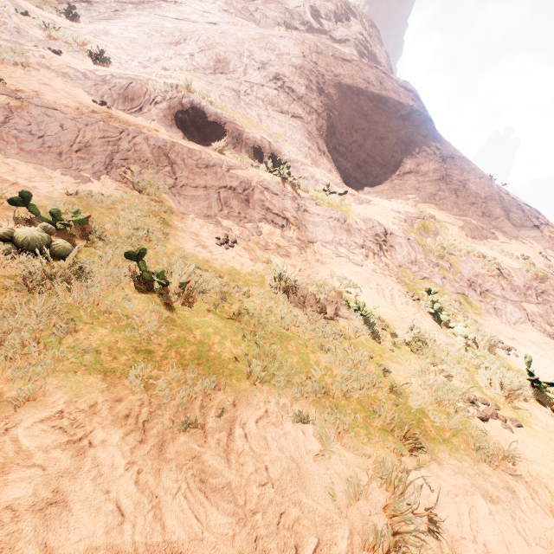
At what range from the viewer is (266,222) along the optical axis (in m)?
6.43

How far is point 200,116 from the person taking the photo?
862cm

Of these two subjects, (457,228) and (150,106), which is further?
(457,228)

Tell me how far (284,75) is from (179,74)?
5.46 m

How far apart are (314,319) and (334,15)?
34.7 meters

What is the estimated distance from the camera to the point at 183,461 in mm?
1697

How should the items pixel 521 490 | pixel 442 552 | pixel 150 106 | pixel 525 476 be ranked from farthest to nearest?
pixel 150 106 → pixel 525 476 → pixel 521 490 → pixel 442 552

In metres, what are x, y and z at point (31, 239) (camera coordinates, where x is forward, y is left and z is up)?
(3.08, 2.73, 0.42)

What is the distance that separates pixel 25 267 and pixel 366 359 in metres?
3.67

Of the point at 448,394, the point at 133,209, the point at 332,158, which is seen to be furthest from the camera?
the point at 332,158

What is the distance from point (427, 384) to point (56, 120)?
8406mm

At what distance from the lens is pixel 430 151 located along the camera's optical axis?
16641 millimetres

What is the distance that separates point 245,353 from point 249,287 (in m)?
1.63

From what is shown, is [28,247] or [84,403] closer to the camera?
[84,403]

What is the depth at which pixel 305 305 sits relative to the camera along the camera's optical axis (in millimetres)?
4238

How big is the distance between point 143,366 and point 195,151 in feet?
19.4

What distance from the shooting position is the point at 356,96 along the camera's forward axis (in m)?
15.1

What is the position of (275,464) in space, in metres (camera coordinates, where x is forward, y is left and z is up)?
(1.90, 0.01, -1.29)

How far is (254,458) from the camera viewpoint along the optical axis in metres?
1.86

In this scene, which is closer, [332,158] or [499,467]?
[499,467]

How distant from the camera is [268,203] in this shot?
6785mm

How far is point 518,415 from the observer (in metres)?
3.81

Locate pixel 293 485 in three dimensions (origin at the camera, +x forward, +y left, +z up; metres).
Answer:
(1.83, -0.11, -1.37)
